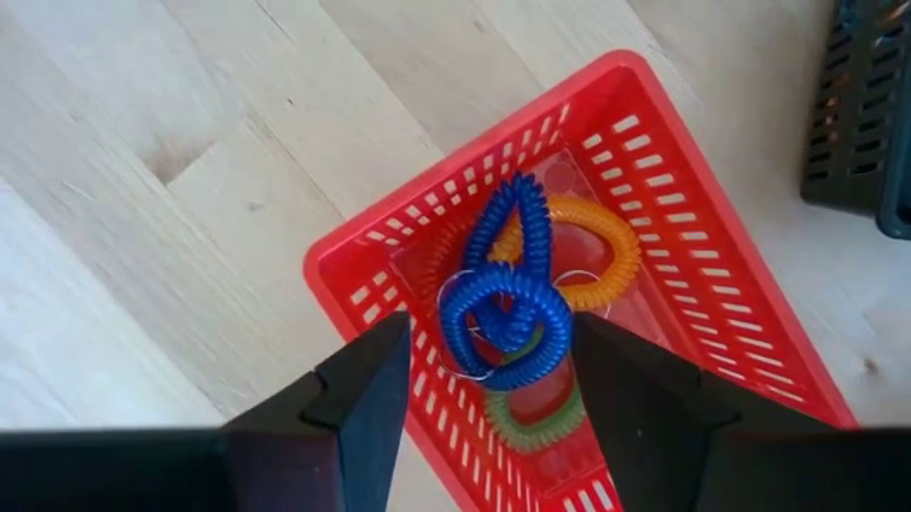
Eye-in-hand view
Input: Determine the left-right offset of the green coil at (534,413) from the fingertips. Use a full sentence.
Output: The lateral offset of the green coil at (534,413) from the gripper fingertips is 2.2 centimeters to the right.
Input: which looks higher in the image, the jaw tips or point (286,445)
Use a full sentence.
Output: The jaw tips are higher in the image.
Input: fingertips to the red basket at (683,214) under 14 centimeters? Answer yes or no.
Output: Yes
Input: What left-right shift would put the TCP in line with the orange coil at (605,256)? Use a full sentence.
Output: Measured left/right from the fingertips, the orange coil at (605,256) sits 5.0 centimeters to the right.
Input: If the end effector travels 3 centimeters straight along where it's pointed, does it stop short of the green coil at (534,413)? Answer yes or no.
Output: Yes
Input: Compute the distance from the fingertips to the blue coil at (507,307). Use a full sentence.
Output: From the end effector fingertips to the blue coil at (507,307) it is 5.5 centimeters.
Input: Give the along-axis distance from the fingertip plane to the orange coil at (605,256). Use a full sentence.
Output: Along the gripper's pointing direction, the orange coil at (605,256) lies ahead of the fingertips by 7.7 centimeters.
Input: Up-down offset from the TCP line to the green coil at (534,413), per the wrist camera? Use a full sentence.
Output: To bring the jaws onto the green coil at (534,413) vertically in the wrist view, the gripper should travel 7.1 centimeters down.
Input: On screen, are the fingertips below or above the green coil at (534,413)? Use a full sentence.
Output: In the photo, the fingertips are above the green coil at (534,413).
